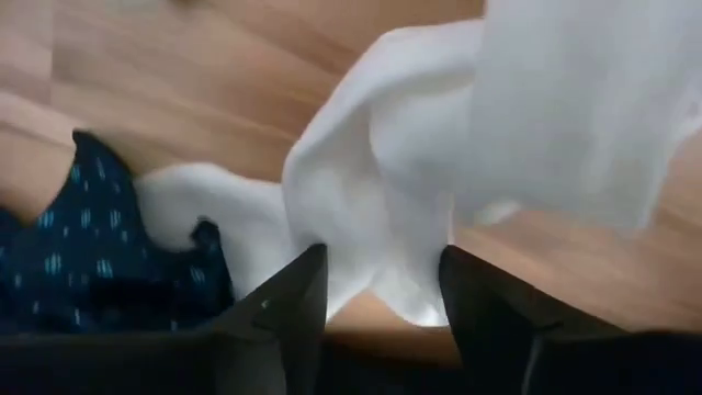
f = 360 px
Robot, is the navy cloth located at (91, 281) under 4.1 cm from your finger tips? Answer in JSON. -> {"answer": false}
